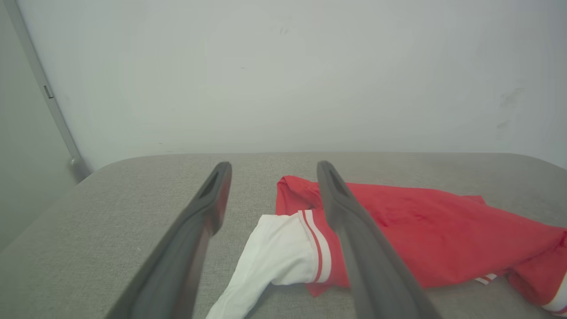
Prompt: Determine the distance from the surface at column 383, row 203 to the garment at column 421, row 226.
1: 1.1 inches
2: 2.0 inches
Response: 2

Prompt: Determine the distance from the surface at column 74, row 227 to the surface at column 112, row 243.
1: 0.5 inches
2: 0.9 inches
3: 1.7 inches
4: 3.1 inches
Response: 4

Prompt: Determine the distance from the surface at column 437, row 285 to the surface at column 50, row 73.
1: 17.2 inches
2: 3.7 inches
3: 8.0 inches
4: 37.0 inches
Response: 4

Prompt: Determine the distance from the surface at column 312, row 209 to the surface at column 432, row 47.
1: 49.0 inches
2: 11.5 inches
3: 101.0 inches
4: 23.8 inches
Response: 4

